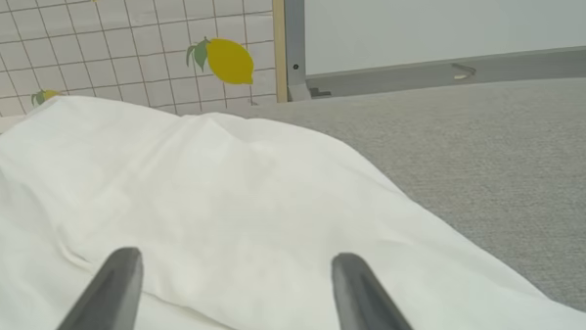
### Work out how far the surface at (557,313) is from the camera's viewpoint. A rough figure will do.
22 cm, roughly.

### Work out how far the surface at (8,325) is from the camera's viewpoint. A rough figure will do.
20 cm, roughly.

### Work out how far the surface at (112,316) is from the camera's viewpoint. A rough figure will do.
8 cm, roughly.

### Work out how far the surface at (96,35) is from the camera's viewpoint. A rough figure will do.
83 cm, roughly.

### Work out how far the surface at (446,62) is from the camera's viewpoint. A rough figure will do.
114 cm, roughly.

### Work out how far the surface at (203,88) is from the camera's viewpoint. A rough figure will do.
91 cm, roughly.

